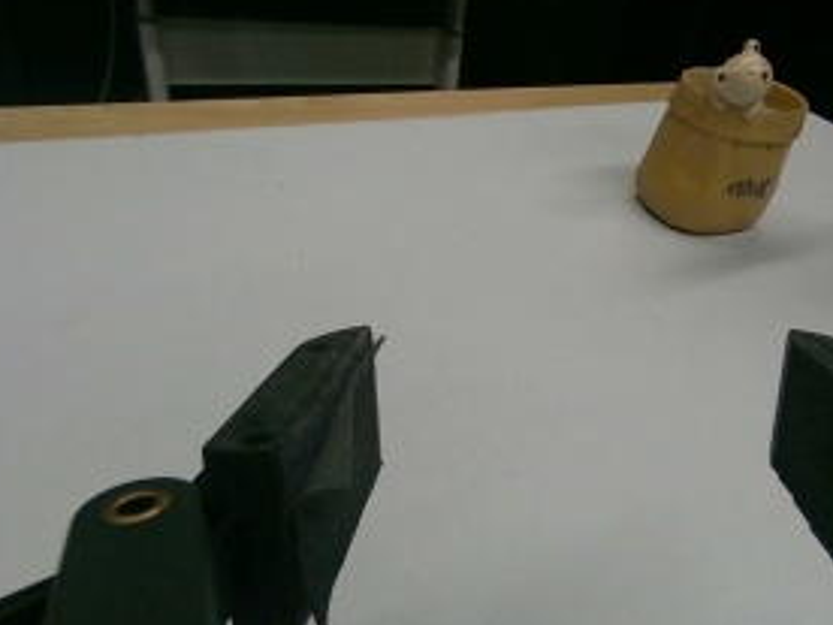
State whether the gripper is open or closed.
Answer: The gripper is open.
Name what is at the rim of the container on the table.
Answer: A small pale animal figure.
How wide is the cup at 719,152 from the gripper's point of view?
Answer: 7.5 cm.
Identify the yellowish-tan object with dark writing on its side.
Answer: It is a small pot-like container shaped like a sack with a folded rim.
